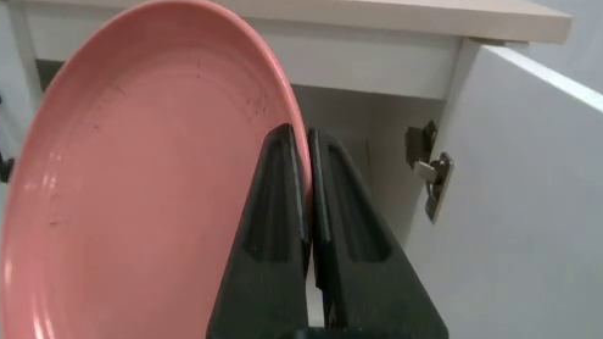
Query: Tell me how far into the scene pixel (122, 274) sits, measured from the camera. Give it in cm. Just the number.
Result: 16.8
Query: Pixel (563, 166) — depth, in cm? Just the number.
Result: 22.5
Query: Along the viewing direction, how far away is pixel (445, 101), in cm? Just the number.
Result: 35.3
Query: Which is farther from the spot the photo was taken from, pixel (523, 168) or pixel (206, 151)?
Result: pixel (523, 168)
Query: Estimate depth: pixel (190, 61). Give it in cm. Just the number.
Result: 15.6
Query: Depth of pixel (160, 139) from the viewer, in cm? Just the number.
Result: 16.7
